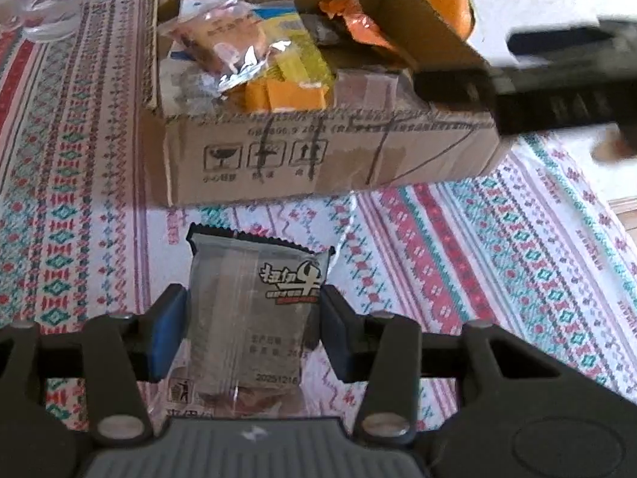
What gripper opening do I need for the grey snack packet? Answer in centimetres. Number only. 3.6
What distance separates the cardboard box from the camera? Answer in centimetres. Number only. 24.1
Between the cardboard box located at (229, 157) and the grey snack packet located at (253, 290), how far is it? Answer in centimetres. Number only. 11.6
